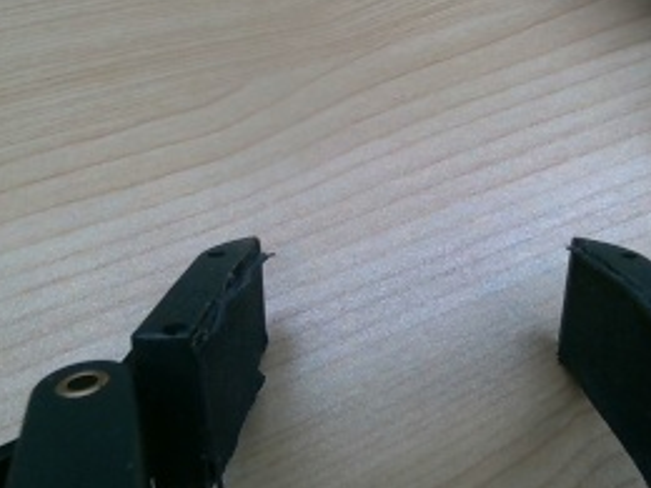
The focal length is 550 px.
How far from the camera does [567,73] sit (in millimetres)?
144

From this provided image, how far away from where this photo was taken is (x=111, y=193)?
131 millimetres

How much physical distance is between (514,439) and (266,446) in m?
0.05

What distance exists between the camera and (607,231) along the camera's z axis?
11.8 cm

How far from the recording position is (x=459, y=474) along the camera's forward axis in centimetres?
9.5

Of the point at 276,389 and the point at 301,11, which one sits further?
the point at 301,11

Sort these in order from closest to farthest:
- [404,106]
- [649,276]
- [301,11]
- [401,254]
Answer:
1. [649,276]
2. [401,254]
3. [404,106]
4. [301,11]

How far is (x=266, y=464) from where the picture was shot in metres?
0.10

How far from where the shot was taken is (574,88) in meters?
0.14

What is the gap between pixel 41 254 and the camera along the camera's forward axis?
124 millimetres

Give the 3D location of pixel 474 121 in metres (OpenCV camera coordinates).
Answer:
(0.038, -0.031, 0.137)

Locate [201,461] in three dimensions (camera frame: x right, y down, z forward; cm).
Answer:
(-1.5, 2.7, 6.9)

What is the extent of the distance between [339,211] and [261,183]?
0.02 meters

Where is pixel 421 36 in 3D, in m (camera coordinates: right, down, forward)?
(0.028, -0.059, 0.154)

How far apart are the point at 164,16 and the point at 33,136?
5.2 cm

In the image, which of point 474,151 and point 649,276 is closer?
point 649,276

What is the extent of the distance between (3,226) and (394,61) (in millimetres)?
105

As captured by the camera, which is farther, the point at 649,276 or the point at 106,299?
the point at 106,299

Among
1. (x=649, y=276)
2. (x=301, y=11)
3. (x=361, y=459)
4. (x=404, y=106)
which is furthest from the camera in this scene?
(x=301, y=11)

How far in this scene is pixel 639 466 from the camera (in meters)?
0.07

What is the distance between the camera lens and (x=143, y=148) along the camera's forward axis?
138 millimetres

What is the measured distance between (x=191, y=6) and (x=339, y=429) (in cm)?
13.1

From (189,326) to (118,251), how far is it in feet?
0.21
